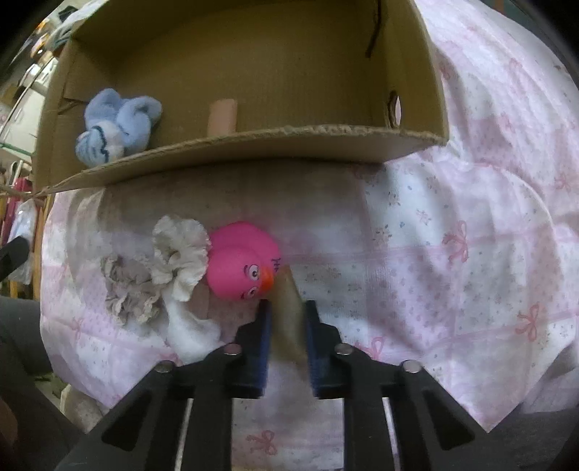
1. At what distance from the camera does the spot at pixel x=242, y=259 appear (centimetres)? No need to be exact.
Approx. 10 centimetres
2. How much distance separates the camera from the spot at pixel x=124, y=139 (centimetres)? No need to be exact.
Approx. 11 centimetres
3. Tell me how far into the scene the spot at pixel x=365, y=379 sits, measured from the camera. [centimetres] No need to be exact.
Approx. 6 centimetres
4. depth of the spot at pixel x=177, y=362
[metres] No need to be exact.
Approx. 0.13 metres
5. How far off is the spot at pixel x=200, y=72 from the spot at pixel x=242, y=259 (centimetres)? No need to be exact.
Approx. 18 centimetres
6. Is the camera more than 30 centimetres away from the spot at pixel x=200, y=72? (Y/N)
N
